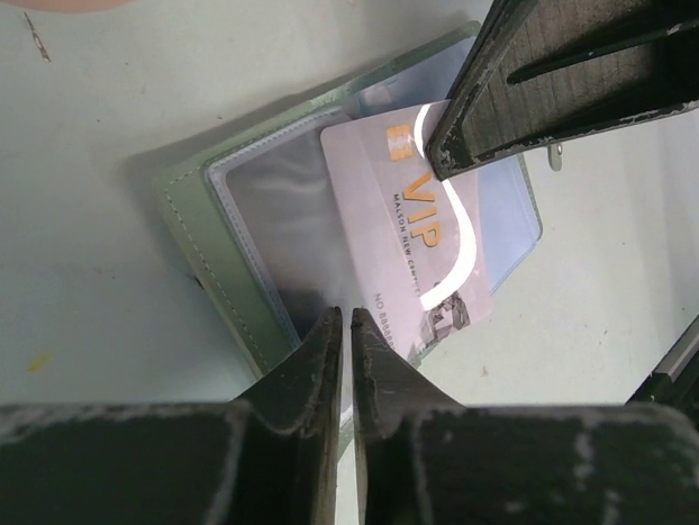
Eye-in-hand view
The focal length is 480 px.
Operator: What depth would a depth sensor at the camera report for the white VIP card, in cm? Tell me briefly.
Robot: Approximately 16.9 cm.
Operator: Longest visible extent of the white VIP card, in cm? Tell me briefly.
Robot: Looks like 8.4 cm.
